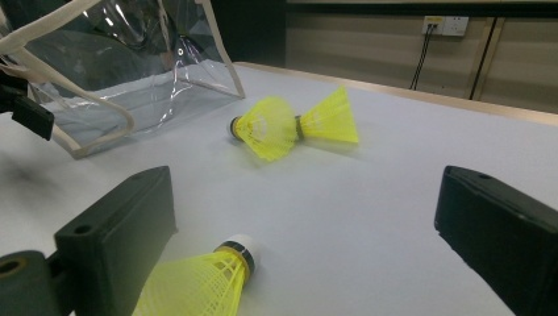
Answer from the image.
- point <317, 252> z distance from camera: 192 mm
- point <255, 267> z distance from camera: 174 mm
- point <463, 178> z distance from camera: 80 mm
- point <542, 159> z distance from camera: 269 mm
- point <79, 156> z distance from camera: 317 mm
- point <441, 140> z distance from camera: 312 mm
